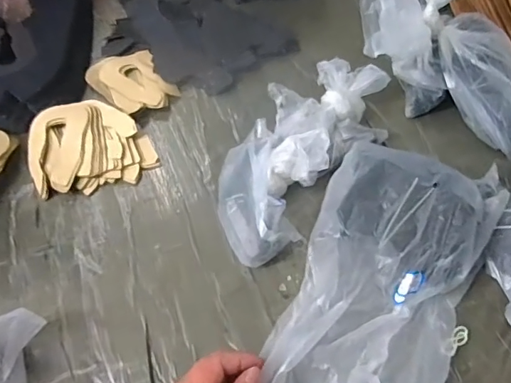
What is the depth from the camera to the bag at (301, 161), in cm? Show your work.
Edges: (381, 68), (229, 245)
Real span across the line of sight ~ 29.3 cm
Apparent span = sqrt((381 - 229)**2 + (245 - 68)**2) = 233 px
Focal length ~ 460 px
Depth = focal length * real span / apparent span = 460 * 29.3 / 233 = 57.8 cm
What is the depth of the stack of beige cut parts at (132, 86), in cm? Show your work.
Edges: (113, 56), (155, 109)
Real span across the line of sight ~ 10.5 cm
Apparent span = sqrt((155 - 113)**2 + (109 - 56)**2) = 68 px
Depth = focal length * real span / apparent span = 460 * 10.5 / 68 = 71.0 cm
